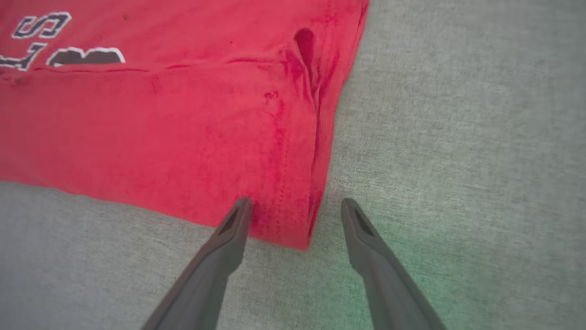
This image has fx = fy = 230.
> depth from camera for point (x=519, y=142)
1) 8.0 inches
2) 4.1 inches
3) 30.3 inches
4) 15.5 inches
2
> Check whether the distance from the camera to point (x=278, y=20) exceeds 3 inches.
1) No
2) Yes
2
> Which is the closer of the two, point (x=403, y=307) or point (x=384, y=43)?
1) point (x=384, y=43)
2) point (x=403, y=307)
2
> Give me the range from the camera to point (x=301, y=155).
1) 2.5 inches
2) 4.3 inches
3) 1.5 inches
2
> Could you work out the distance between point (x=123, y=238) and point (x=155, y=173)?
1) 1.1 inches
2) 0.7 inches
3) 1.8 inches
3
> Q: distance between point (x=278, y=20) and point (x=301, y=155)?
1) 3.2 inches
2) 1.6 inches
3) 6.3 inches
1
